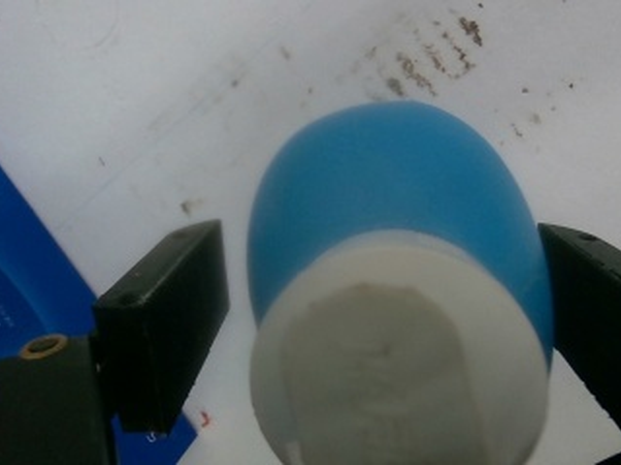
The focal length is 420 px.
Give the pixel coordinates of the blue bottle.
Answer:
(391,223)

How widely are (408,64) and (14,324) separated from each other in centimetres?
23.7

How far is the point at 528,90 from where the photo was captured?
20.3 cm

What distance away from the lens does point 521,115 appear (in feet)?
0.676

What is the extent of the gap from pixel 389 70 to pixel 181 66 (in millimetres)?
114

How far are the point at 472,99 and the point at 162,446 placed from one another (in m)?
0.258

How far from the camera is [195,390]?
0.272m

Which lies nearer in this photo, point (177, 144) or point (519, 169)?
point (519, 169)

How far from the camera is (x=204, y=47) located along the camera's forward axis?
23.2cm

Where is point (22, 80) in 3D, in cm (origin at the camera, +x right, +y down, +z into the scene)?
(-16.9, -9.0, 25.6)

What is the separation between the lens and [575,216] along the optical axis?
0.209 m

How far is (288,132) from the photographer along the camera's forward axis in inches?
9.08

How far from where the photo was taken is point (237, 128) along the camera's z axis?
9.28 inches

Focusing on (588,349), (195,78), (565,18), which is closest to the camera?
(588,349)

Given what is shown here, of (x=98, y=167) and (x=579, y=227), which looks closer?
(x=579, y=227)

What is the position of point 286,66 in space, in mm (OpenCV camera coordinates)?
(-13, -88, 225)

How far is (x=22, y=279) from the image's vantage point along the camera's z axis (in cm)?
23.5

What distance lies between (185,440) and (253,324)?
0.087 m
